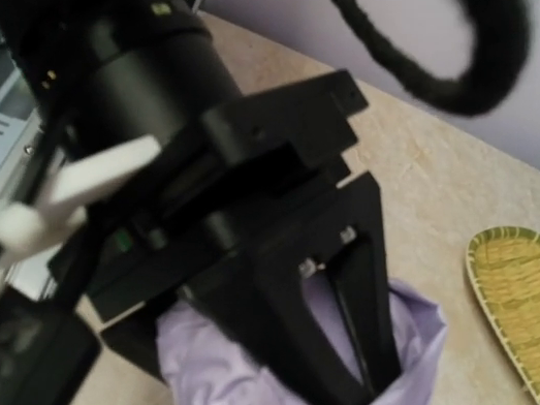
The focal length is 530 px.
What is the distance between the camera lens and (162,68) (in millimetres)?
132

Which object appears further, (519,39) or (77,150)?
(519,39)

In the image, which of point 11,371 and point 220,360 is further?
point 220,360

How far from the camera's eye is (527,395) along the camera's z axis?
465 mm

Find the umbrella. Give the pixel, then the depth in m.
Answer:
(223, 396), 0.117 m

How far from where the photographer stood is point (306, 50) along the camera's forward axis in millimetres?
687

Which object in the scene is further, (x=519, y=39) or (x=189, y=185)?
(x=519, y=39)

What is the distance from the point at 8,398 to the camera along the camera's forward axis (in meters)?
0.082

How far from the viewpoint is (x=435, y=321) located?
0.497 ft

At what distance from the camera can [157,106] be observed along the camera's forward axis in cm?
12.9

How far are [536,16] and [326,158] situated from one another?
0.612 m

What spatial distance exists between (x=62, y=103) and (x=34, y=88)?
15 millimetres

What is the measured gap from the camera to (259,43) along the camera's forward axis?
0.615 meters

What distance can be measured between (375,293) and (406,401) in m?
0.031

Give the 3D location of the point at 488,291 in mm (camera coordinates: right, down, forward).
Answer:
(221, 90, 507)

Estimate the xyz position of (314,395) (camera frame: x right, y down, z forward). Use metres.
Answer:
(0.011, 0.048, 0.126)

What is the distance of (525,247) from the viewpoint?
555 mm

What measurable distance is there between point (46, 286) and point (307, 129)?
28.4cm
